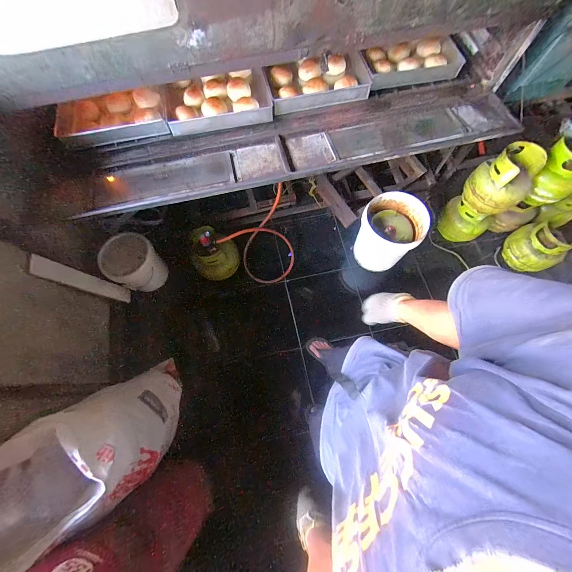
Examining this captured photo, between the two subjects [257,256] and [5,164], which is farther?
[257,256]

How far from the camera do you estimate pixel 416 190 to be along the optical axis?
1.595m

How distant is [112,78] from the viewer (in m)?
0.771

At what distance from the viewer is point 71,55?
70.4cm

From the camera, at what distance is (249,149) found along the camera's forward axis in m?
1.083

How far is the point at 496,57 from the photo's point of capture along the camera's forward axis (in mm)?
1041

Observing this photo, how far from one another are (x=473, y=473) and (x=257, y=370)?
1.443 meters

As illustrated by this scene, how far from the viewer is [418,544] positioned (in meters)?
0.181

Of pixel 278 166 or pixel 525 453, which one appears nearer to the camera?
pixel 525 453

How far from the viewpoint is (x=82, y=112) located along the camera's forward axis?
100.1 centimetres

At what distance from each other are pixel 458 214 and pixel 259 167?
113.6 centimetres

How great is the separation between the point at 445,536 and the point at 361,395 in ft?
0.971

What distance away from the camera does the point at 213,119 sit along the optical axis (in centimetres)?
105.4

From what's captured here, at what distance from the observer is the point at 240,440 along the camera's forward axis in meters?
1.377

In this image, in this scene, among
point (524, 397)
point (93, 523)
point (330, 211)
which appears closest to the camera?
point (524, 397)

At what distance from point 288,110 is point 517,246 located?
1.397 metres

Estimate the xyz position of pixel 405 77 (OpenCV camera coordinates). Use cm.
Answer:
(49.8, -87.1, 111.0)

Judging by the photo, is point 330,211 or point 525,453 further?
point 330,211

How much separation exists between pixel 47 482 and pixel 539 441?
3.776 ft

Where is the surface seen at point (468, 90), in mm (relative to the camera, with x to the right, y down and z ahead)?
(784, -837, 1137)

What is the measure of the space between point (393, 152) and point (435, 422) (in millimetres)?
1027

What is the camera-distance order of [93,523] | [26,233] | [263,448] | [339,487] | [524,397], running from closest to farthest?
[524,397]
[339,487]
[93,523]
[26,233]
[263,448]

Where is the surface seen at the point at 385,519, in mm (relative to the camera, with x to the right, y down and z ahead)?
(84, 198, 226)
